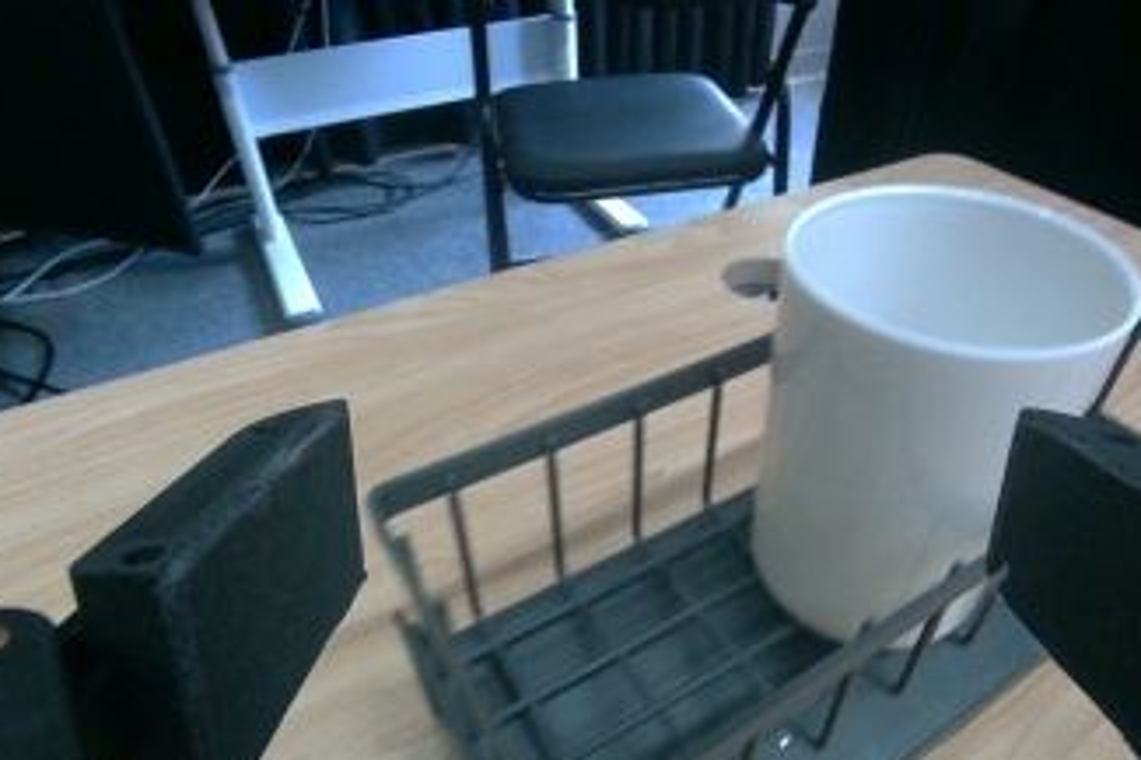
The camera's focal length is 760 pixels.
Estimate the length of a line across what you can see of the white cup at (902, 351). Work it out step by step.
Real span ≈ 10.7 cm
Edges: (754, 541), (1022, 199)
Apparent span = √((1022 - 754)² + (541 - 199)²) = 434 px
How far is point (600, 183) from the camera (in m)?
1.014
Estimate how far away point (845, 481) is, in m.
0.167
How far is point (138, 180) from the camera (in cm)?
138.7
